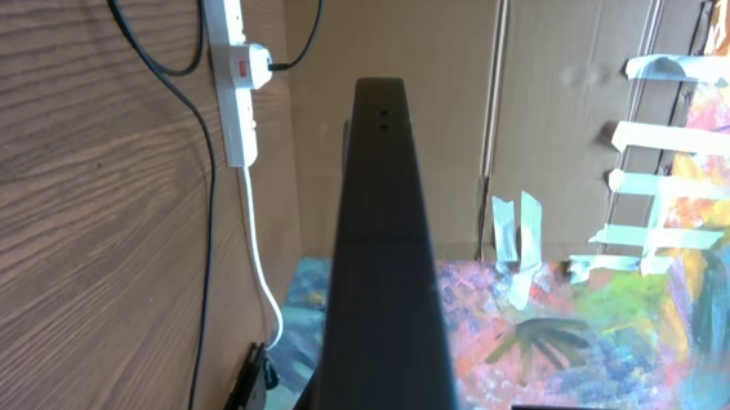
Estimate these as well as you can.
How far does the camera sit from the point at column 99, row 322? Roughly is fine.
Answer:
~305 mm
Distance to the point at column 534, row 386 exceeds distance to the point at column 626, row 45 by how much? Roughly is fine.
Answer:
~358 mm
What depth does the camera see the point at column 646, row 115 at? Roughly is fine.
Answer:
~911 mm
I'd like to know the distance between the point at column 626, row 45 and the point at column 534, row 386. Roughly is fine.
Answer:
~947 mm
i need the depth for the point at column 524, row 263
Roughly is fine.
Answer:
~1058 mm
